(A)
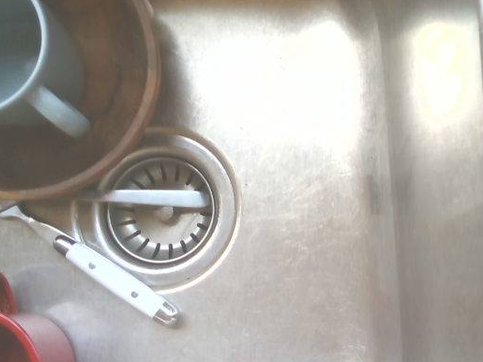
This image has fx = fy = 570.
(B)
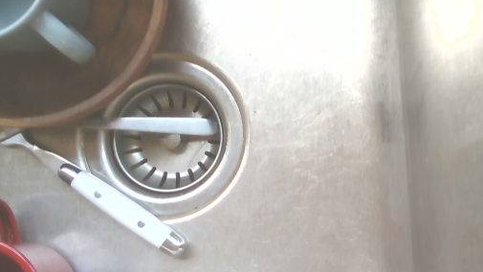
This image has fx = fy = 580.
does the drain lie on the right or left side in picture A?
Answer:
left
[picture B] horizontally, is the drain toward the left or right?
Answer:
left
